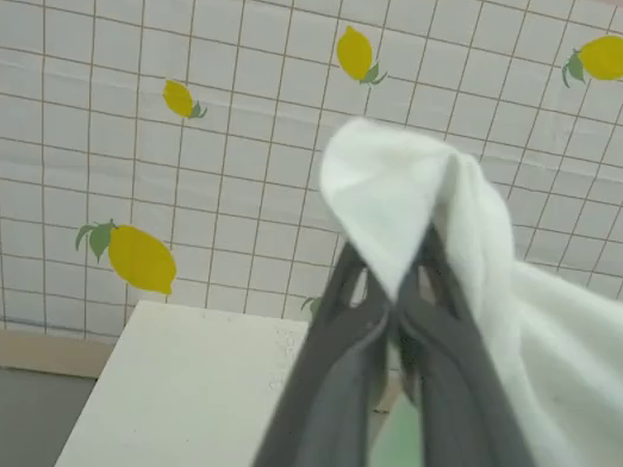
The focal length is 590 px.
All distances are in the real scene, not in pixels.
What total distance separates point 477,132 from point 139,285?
45.6 centimetres

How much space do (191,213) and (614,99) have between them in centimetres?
51.6

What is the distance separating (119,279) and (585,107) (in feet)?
1.976

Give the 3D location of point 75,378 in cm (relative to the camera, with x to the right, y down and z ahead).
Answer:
(-31.6, 19.3, 82.6)

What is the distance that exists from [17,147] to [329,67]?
359 millimetres

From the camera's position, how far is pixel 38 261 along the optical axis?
0.743 metres

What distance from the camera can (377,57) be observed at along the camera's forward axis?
24.32 inches

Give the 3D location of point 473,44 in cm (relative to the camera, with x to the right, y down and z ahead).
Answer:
(17.7, -20.8, 60.9)

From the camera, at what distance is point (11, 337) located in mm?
800

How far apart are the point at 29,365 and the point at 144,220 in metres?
0.284

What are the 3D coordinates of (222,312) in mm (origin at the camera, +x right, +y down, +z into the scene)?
(-115, 100, 779)

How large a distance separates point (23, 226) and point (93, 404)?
0.238m

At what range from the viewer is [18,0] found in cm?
59.4

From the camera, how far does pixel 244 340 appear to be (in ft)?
2.439

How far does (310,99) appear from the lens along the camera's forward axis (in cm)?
64.0

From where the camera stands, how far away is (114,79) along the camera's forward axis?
0.631m

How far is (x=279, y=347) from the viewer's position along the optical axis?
738 mm

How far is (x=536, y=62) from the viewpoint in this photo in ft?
2.026
